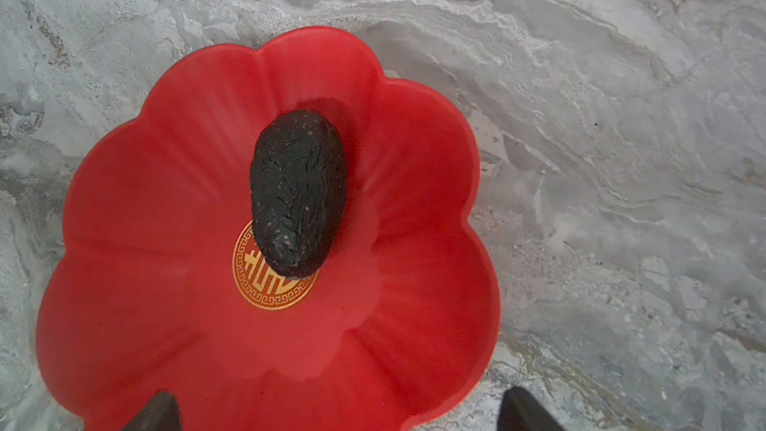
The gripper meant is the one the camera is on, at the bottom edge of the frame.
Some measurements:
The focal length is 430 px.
Does the gold emblem lie on the left-hand or right-hand side of the gripper?
left
Right or left: which way to slide the gripper toward the fruit bowl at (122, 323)?
left
How far ahead of the fingertips is the gold emblem, measured along the gripper's pointing direction?
around 14.4 centimetres
Along the gripper's pointing direction, how far is the fingertip plane from the fruit bowl?
around 12.9 centimetres
